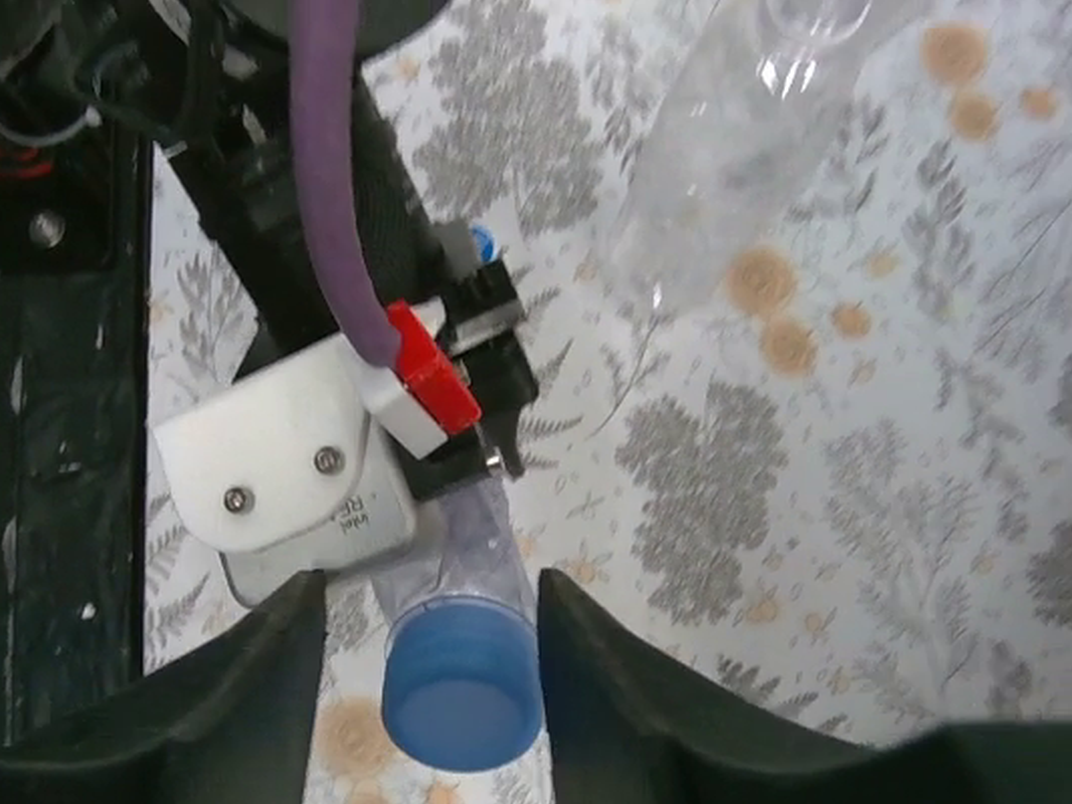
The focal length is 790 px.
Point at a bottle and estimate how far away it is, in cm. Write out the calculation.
Position in the image: (751, 115)
Opposite edges: (679, 80), (814, 171)
Span in the image = √((814 − 679)² + (171 − 80)²) = 163 px
Real span ≈ 6.1 cm
Depth = focal length × real span / span in the image = 790 × 6.1 / 163 = 29.6 cm
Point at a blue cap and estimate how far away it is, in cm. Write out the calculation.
Position in the image: (461, 680)
Opposite edges: (462, 597), (462, 770)
Span in the image = 770 − 597 = 173 px
Real span ≈ 3.4 cm
Depth = focal length × real span / span in the image = 790 × 3.4 / 173 = 15.5 cm
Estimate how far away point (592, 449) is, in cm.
42.0
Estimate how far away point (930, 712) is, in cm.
40.0
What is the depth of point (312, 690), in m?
0.134
